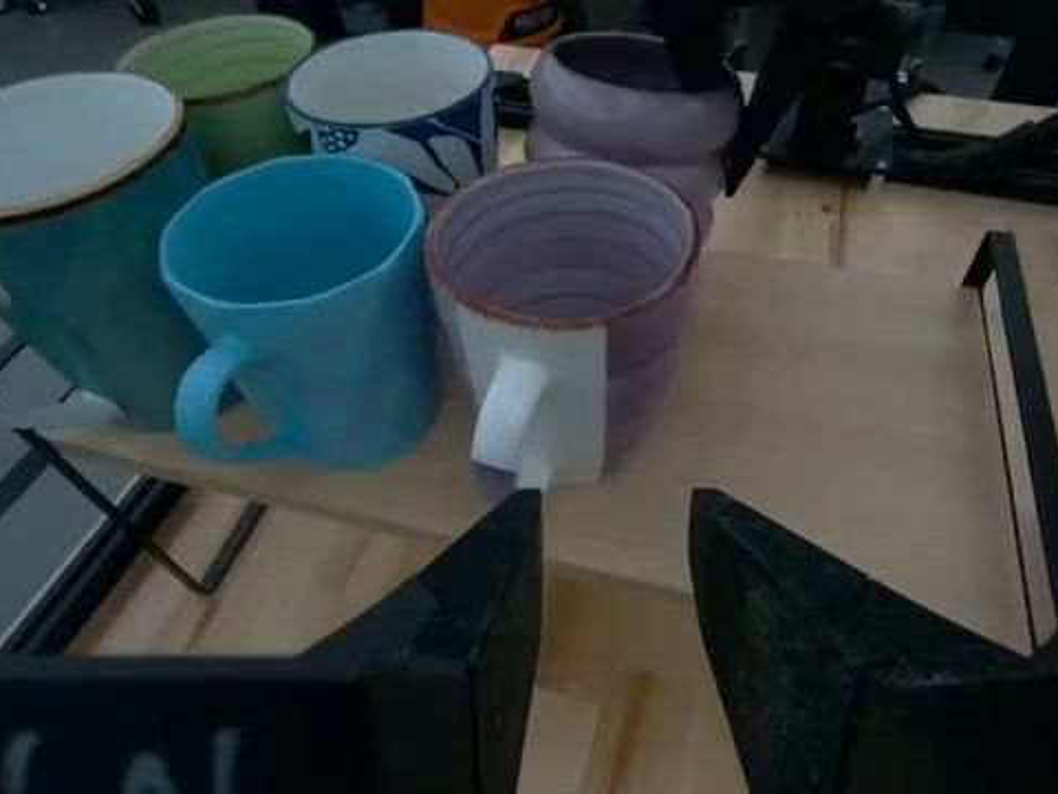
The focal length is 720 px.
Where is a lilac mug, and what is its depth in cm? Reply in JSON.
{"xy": [565, 239], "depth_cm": 25.8}
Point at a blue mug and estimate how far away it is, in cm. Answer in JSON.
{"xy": [289, 245], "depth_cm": 27.6}
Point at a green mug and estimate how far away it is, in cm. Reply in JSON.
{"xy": [221, 58], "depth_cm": 30.9}
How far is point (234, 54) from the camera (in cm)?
31.2
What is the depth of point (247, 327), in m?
0.218
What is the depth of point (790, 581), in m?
0.074
